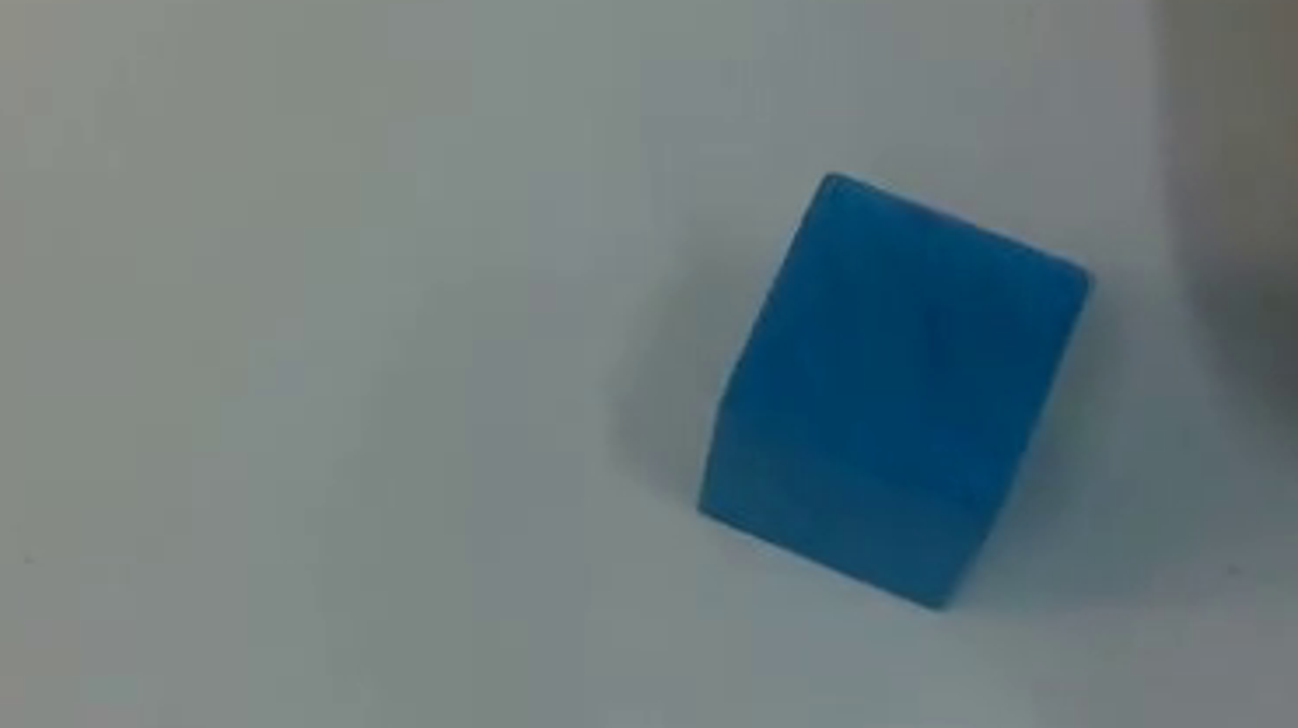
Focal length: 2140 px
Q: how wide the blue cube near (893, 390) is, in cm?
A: 4.9
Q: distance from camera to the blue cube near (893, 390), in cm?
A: 35.4
